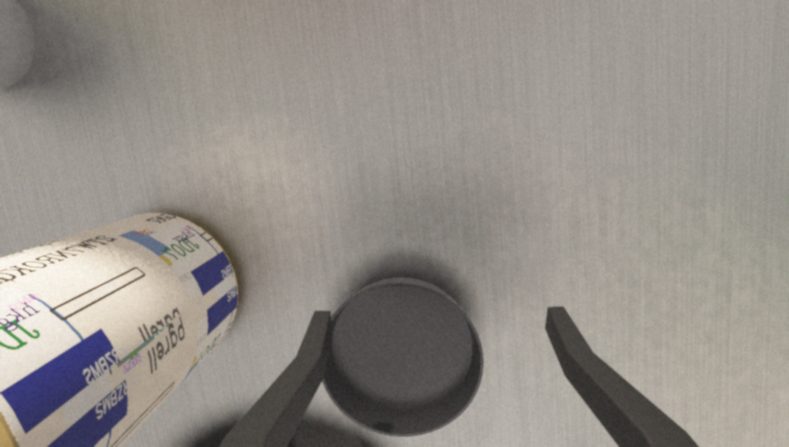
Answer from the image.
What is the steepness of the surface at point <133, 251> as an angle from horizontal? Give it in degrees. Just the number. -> 90
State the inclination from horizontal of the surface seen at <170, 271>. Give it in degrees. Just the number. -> 90
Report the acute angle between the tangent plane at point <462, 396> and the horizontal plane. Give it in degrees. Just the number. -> 80
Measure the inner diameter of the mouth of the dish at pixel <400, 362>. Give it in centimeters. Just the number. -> 6.4
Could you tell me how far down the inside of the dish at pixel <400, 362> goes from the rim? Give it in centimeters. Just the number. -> 1.2
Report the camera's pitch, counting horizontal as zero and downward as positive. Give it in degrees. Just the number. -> 78
